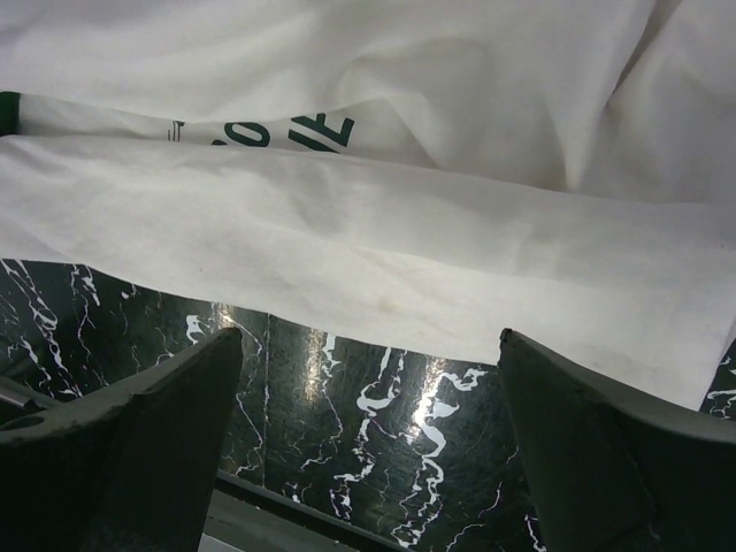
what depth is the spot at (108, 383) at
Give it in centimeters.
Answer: 40.3
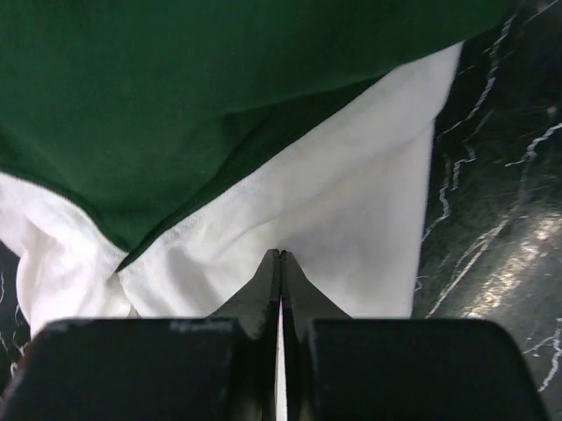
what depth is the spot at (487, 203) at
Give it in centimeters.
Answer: 12.2
